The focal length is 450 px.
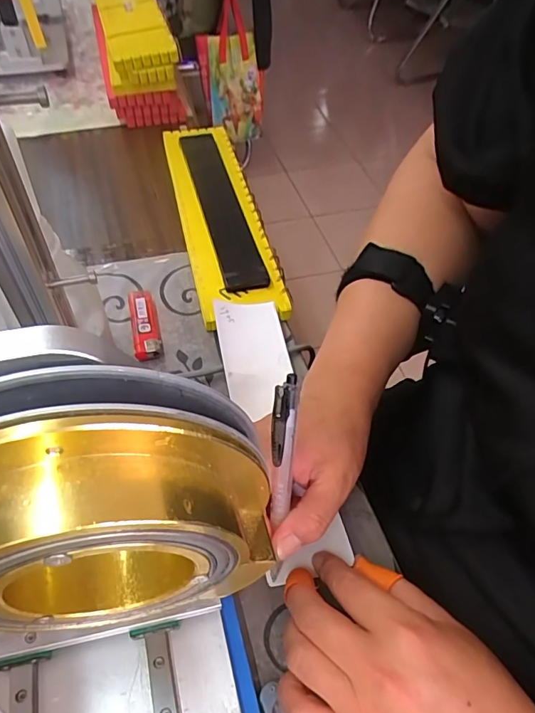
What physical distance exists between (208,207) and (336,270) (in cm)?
112.0

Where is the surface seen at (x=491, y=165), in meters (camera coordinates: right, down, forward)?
(0.132, -0.108, 0.316)

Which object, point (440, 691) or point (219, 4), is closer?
point (440, 691)

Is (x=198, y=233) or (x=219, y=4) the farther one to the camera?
(x=219, y=4)

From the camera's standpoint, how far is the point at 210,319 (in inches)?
16.59

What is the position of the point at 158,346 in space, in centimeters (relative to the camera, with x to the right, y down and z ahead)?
(-9.7, -0.5, 39.9)

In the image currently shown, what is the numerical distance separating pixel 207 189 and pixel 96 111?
29.6 cm

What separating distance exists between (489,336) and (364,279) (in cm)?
14.1

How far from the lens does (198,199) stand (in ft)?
1.773

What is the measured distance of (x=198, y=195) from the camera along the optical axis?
1.794ft

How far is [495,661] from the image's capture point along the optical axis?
0.687ft

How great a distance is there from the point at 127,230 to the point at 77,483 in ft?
1.491

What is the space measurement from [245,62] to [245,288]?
1.513 metres

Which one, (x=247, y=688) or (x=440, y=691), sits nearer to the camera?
(x=440, y=691)

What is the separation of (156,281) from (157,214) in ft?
0.401

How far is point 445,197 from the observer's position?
0.369 metres

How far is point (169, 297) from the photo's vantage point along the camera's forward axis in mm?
460

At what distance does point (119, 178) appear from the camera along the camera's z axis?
59.0 centimetres

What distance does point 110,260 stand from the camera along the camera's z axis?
488 mm

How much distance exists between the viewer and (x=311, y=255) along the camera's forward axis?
1.602 meters

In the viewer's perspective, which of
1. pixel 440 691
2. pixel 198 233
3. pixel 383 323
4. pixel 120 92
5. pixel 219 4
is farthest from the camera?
pixel 219 4

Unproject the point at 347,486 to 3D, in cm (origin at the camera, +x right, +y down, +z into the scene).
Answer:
(4.8, 8.1, 27.2)

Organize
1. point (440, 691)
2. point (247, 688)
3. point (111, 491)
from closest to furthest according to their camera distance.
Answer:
point (111, 491) → point (440, 691) → point (247, 688)
